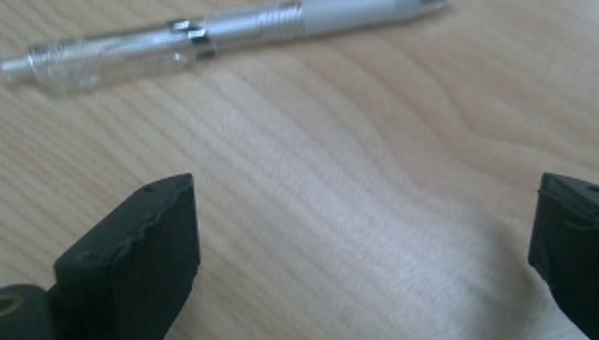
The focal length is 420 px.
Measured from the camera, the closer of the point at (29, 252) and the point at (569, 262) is the point at (569, 262).
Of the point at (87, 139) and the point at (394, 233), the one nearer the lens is the point at (394, 233).
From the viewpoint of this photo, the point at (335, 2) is 5.3in away.
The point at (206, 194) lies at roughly 4.7in from the camera.
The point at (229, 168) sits 4.8in from the camera.
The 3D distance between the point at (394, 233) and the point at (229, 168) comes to 2.0in.
